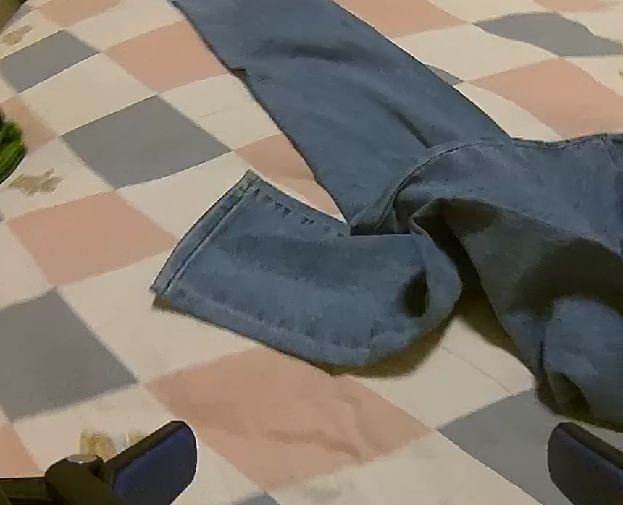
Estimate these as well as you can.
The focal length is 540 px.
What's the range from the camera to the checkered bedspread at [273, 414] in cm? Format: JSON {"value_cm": 40.0}
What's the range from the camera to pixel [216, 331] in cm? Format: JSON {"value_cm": 44.3}
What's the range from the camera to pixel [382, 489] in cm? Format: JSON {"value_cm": 35.7}
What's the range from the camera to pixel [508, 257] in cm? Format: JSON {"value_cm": 36.4}
